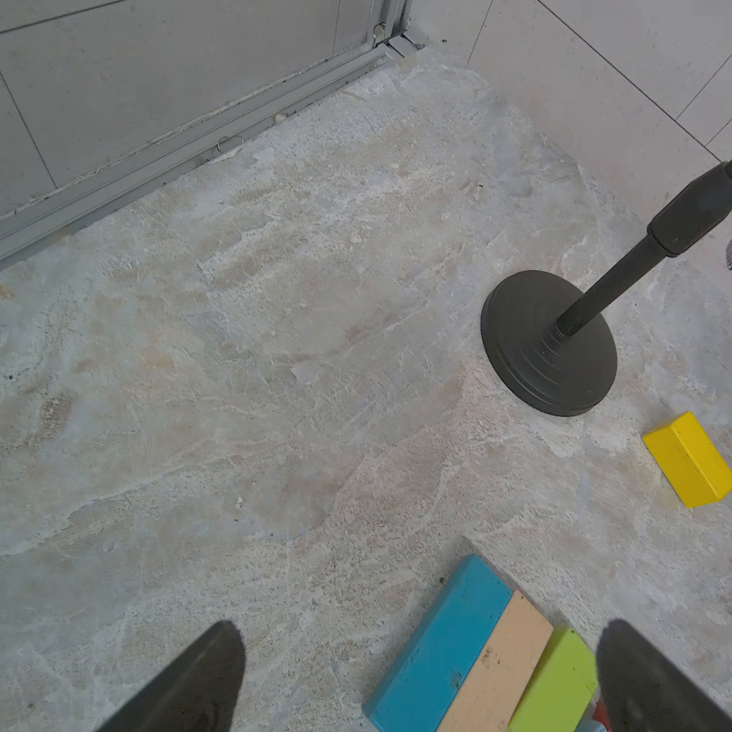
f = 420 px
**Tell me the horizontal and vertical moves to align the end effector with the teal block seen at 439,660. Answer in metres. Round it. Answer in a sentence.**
Shift it 0.01 metres to the right and 0.11 metres down.

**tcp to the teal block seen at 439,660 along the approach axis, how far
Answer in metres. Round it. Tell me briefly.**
0.06 metres more.

